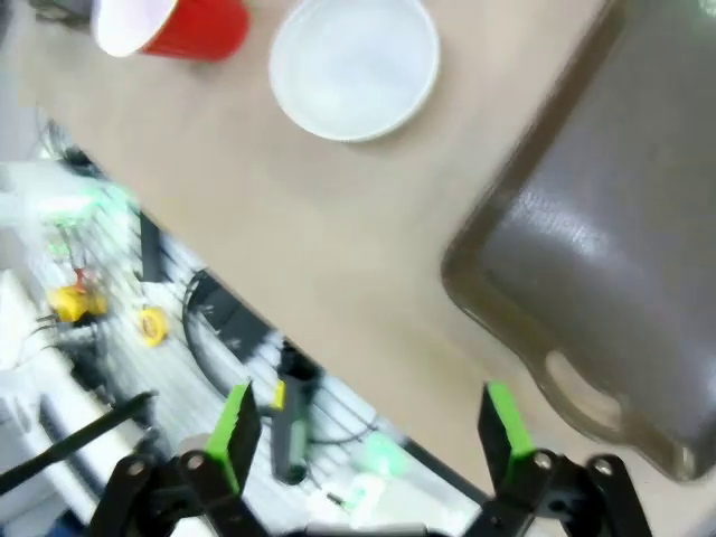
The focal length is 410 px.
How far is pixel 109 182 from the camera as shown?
0.594m

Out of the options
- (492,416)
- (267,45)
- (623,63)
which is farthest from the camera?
(267,45)

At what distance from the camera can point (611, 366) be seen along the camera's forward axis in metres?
0.254

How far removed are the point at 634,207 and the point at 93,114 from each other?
0.560 metres

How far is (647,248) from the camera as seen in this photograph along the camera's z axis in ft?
0.764

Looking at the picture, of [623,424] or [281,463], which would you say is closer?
[623,424]

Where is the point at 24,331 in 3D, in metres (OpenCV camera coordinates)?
(-0.790, 0.127, 0.704)

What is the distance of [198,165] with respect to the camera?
34.8cm

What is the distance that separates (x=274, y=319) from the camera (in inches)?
13.83

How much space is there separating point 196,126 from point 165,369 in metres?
0.461

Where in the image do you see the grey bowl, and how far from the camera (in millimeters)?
[352,66], 282 millimeters

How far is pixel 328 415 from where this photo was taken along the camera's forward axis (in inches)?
20.95

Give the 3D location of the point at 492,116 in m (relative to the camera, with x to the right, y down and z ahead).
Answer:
(0.090, -0.111, 0.257)

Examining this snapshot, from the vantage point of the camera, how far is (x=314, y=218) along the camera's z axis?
0.318m

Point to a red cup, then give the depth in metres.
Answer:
[169, 24], 0.214 metres

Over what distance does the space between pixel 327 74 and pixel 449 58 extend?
9.3 cm

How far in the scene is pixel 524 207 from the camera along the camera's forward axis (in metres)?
0.260

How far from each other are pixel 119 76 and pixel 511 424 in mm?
494

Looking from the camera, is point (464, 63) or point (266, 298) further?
point (266, 298)
